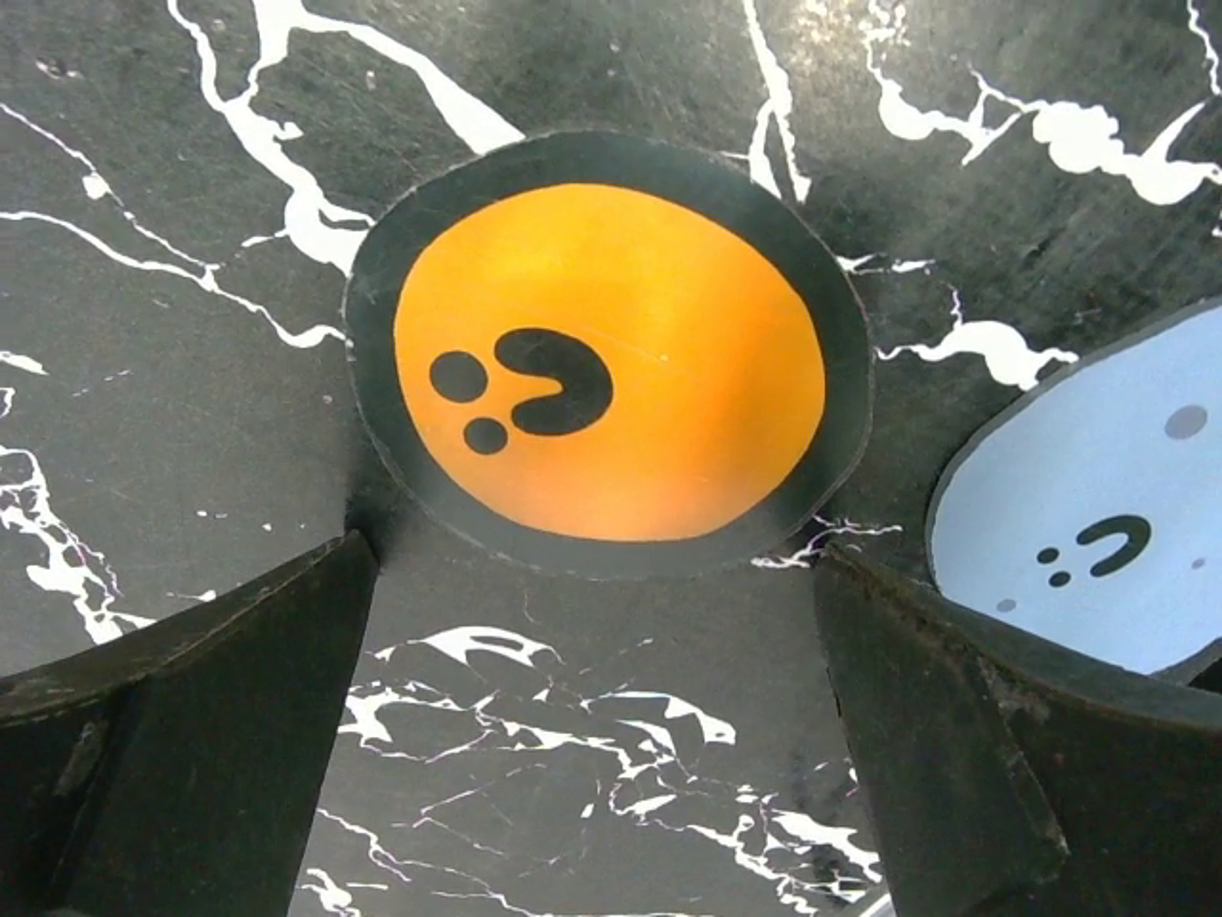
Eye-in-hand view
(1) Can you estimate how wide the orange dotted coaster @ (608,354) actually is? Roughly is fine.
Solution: ~3in.
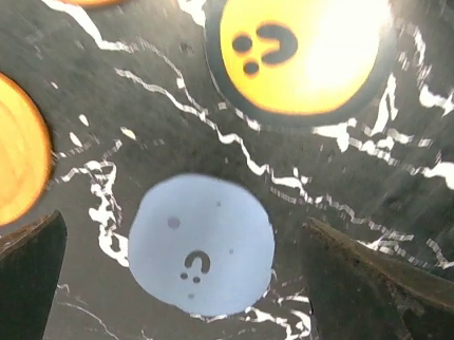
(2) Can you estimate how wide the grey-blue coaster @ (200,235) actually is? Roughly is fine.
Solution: ~3in.
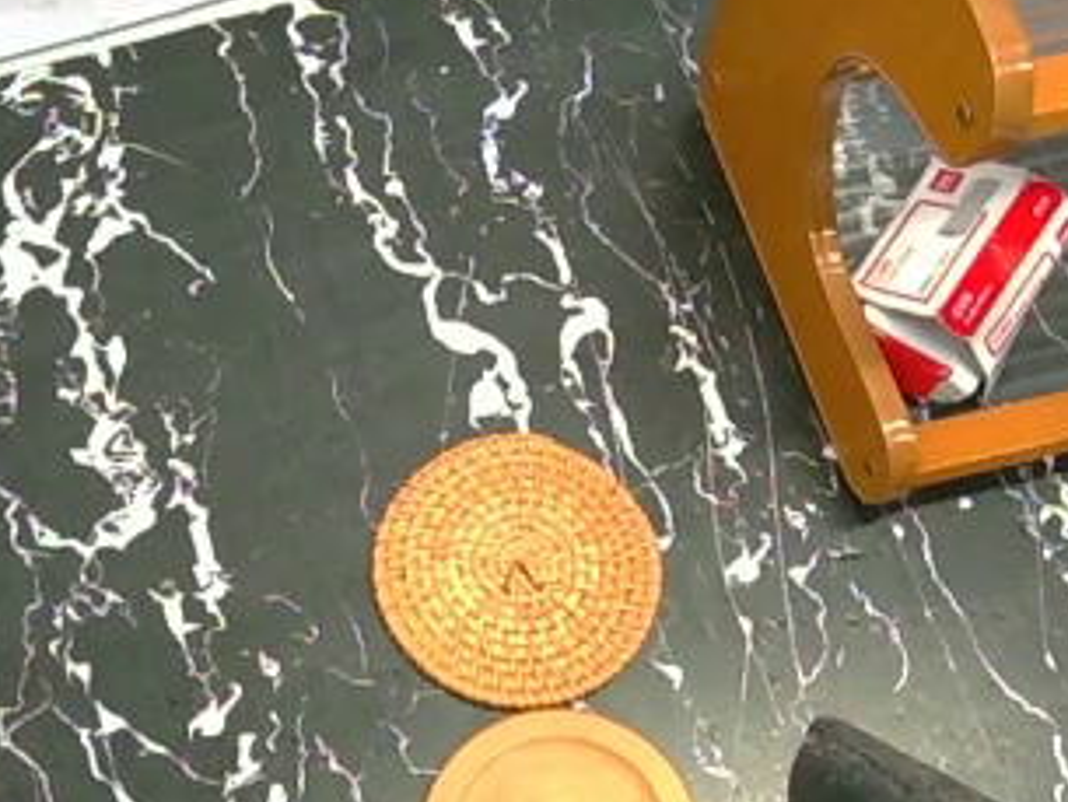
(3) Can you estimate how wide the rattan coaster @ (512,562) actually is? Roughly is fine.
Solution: ~4in.
